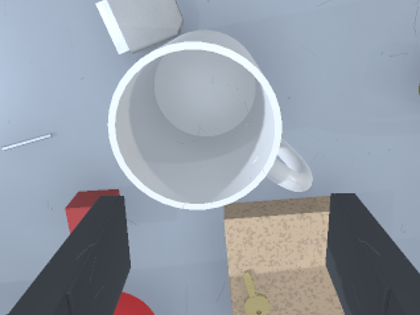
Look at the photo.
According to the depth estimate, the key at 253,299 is 304 millimetres from the camera.
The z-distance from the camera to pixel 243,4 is 265 millimetres.
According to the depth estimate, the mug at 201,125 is 288 millimetres from the camera.
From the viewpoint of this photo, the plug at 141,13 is 260 millimetres away.
